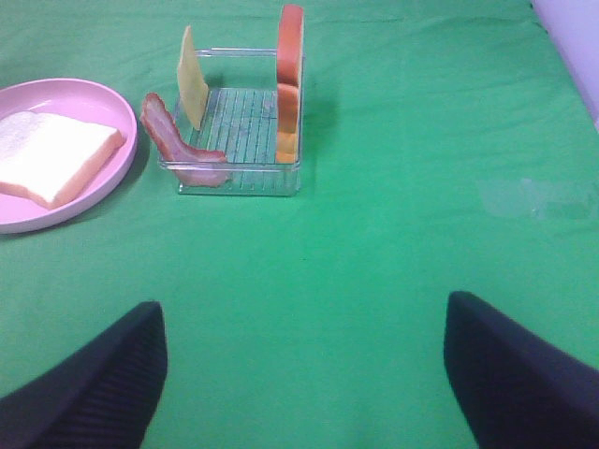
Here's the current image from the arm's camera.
Q: If this photo were printed on thin paper, held up to a light and viewed from the back, on which side would the bacon strip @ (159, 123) be: right or left?
A: right
Q: To fix the centring error on the bacon strip, should the camera be rotated right or left?
A: left
